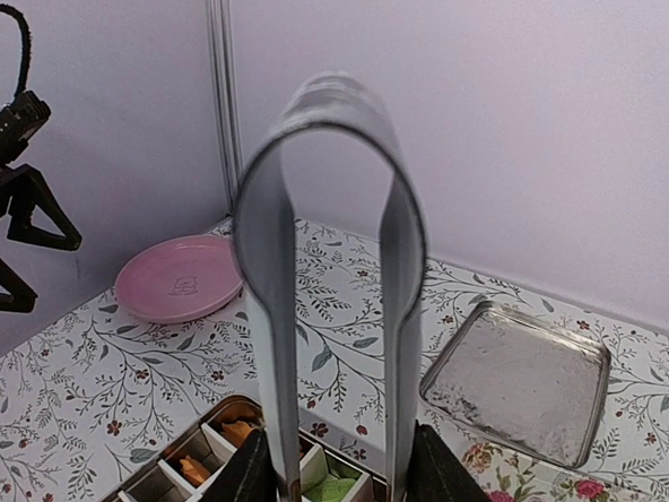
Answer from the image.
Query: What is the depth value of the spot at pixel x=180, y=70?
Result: roughly 584 mm
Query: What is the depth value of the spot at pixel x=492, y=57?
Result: roughly 411 mm
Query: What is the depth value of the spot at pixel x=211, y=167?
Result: roughly 713 mm
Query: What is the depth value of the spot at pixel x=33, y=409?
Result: roughly 317 mm
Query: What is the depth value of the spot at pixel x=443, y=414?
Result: roughly 332 mm
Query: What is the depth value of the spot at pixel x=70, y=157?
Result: roughly 469 mm
